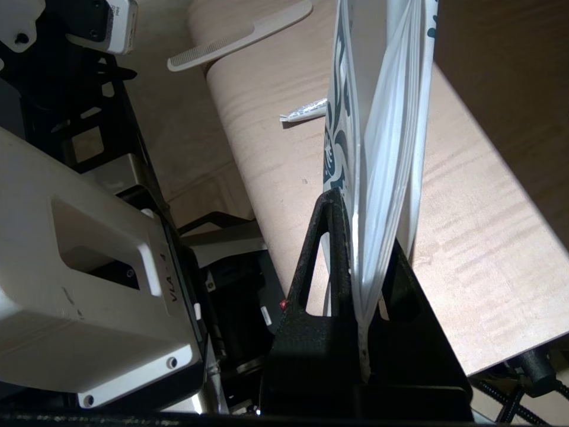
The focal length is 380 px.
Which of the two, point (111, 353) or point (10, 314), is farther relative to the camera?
point (111, 353)

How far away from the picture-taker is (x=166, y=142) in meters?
1.44

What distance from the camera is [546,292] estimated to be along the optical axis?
258mm

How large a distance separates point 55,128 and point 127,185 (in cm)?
17.5

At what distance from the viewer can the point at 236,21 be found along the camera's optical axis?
428 mm

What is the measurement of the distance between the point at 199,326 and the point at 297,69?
0.995 ft

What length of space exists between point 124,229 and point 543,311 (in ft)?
1.23

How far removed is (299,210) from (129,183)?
274 mm

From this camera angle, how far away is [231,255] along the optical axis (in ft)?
2.98

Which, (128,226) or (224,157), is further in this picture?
(224,157)

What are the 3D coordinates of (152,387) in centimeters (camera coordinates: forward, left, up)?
(41.6, 13.9, -18.5)

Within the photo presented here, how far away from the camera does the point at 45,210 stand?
28.5 cm

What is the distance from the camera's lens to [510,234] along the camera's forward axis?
27.7cm

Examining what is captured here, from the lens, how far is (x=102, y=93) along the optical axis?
585 millimetres

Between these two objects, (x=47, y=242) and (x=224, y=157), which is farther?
(x=224, y=157)

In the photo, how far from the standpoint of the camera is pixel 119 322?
314 millimetres

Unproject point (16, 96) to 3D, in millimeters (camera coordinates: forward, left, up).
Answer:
(596, 395, 173)
